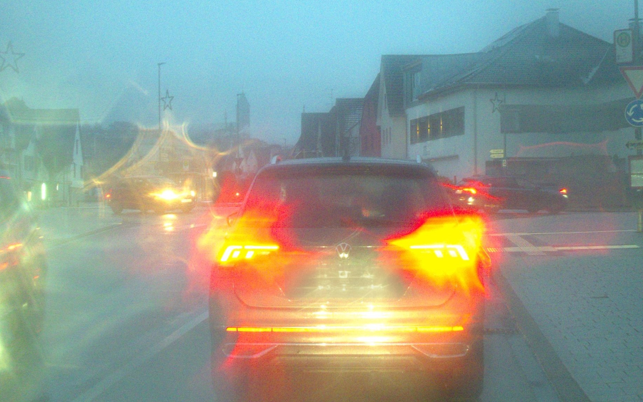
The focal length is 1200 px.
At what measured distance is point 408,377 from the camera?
7.13m

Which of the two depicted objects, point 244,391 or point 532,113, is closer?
point 244,391

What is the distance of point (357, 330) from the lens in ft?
23.3

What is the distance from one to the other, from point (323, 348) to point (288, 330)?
23 cm

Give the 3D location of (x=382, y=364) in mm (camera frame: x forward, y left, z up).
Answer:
(7109, -364, -968)

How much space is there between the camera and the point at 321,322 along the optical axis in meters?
7.18

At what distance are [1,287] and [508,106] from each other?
65033 millimetres

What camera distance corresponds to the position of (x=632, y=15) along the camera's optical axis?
26202 millimetres

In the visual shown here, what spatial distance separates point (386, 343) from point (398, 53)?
173 cm

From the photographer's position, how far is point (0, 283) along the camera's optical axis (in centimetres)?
916

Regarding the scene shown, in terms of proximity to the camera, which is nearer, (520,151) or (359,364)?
(359,364)

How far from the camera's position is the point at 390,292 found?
718 centimetres

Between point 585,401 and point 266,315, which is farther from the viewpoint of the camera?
point 585,401

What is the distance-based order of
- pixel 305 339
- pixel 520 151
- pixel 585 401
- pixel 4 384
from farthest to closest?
pixel 520 151 > pixel 4 384 > pixel 585 401 > pixel 305 339

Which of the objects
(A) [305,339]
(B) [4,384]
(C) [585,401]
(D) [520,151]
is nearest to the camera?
(A) [305,339]

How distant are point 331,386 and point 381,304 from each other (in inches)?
22.3

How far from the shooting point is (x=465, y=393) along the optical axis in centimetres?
724

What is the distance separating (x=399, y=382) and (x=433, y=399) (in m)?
0.30

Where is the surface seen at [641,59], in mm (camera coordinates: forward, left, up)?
(26400, -7063, 3117)

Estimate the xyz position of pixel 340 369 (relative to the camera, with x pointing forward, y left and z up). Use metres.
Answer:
(7.11, -0.11, -0.99)

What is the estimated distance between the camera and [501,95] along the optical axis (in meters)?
72.6

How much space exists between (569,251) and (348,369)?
1505cm

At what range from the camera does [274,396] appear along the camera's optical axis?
721cm
